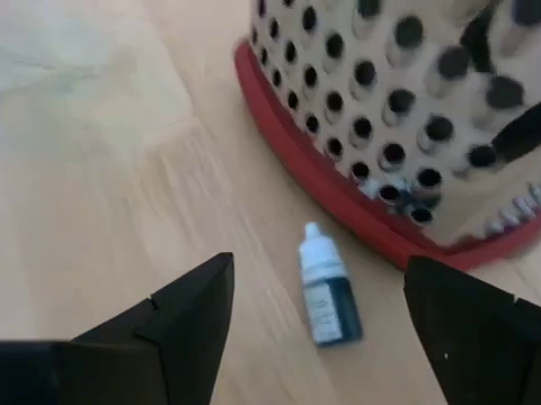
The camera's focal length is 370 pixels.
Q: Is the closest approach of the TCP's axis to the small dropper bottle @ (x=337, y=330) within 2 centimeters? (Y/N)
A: N.
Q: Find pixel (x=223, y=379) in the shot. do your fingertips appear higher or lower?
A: Higher.
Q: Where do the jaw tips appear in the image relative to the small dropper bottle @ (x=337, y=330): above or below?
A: Above.
